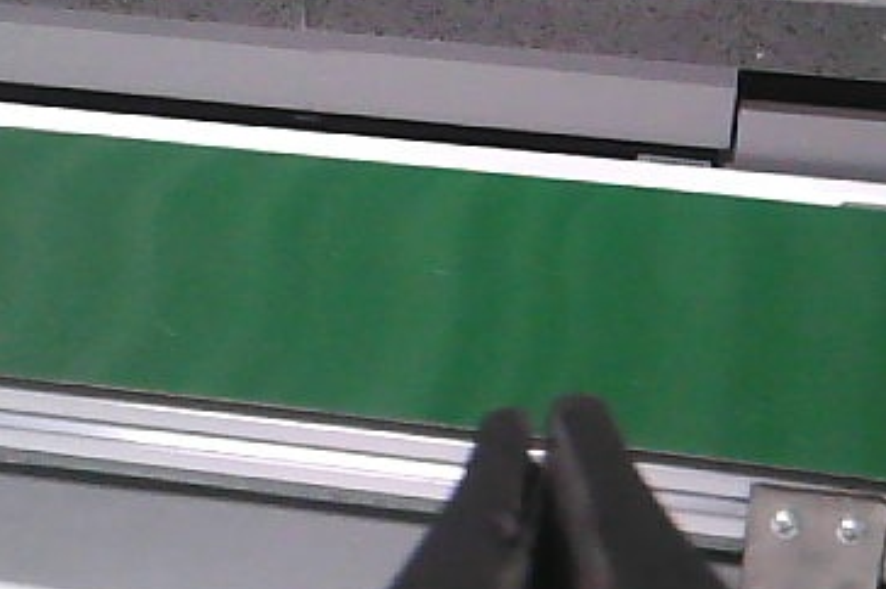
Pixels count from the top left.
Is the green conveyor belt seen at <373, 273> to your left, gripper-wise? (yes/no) Yes
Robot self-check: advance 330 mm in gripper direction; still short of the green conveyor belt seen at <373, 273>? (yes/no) No
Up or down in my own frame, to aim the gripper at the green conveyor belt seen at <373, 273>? Down
